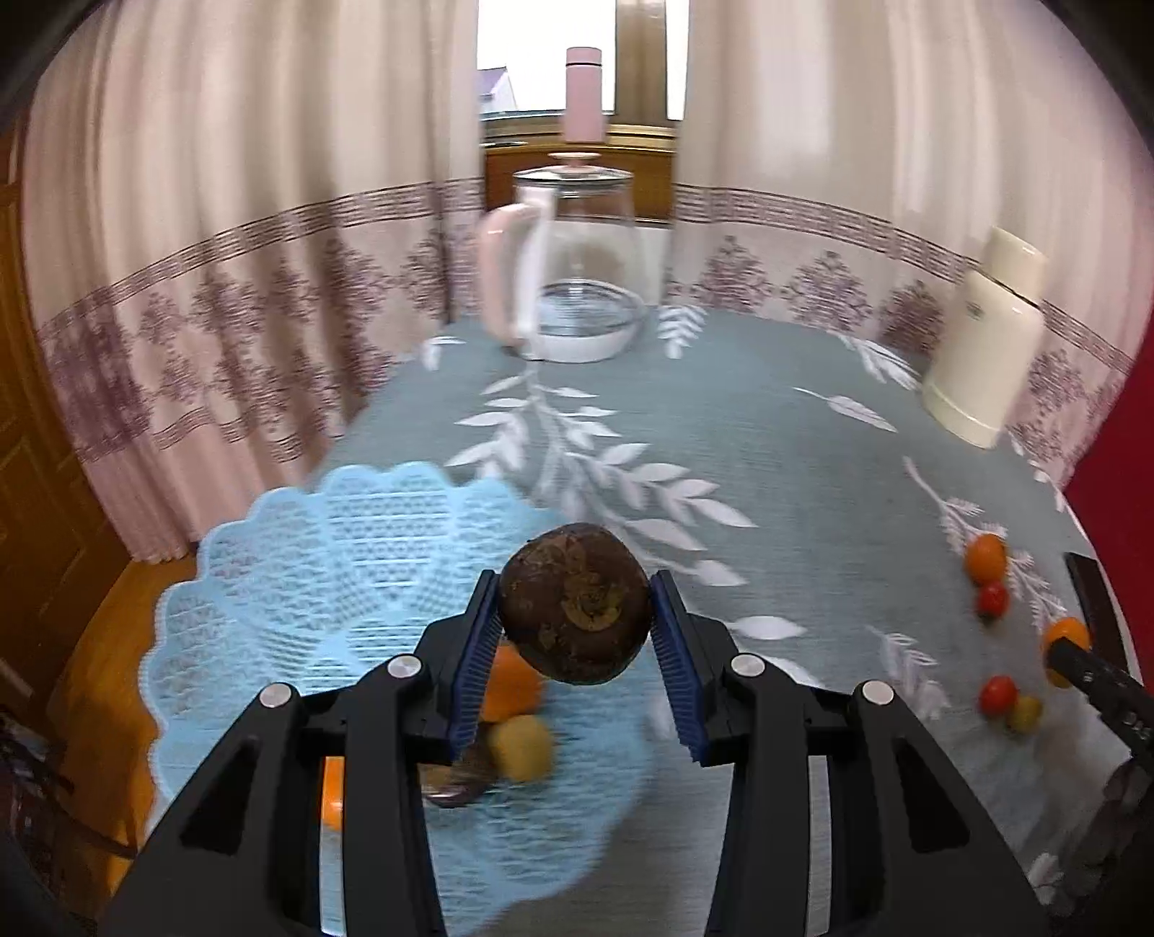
the dark brown round fruit at <575, 590> - width: 38 millimeters
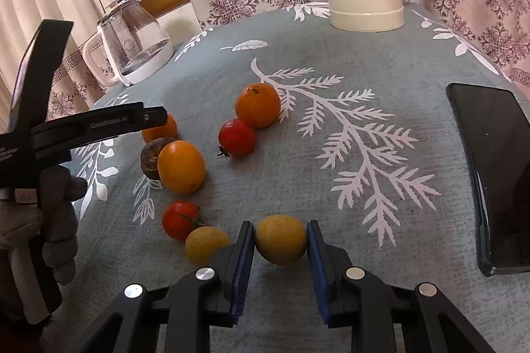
the red tomato at <237, 138> - width: 29 millimeters
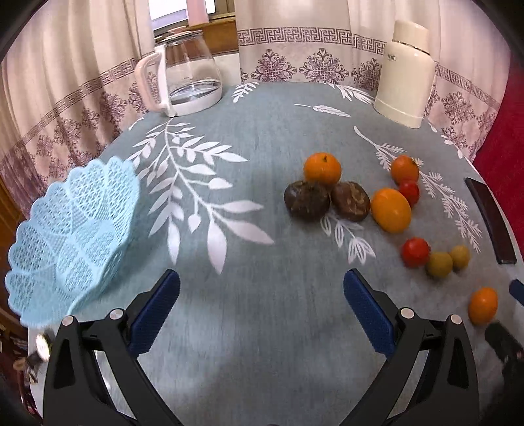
the dark brown wrinkled fruit at <306, 200> - width: 41 millimeters
